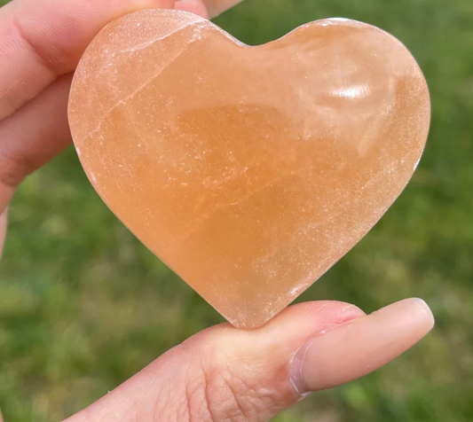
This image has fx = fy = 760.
Tell me the distance from the viewpoint to the orange selenite heart. 5.9 inches
Tell me the distance from the viewpoint to point column 94, row 23. 6.6 inches
Tell me the distance from the viewpoint to point column 319, row 156. 5.8 inches
Tell me the distance from the viewpoint to point column 137, row 106. 5.9 inches
Tell me the distance from the viewpoint to point column 239, row 102. 5.9 inches
What is the direct line distance between the orange selenite heart at column 248, row 148 and point column 137, row 106? 0.9 inches
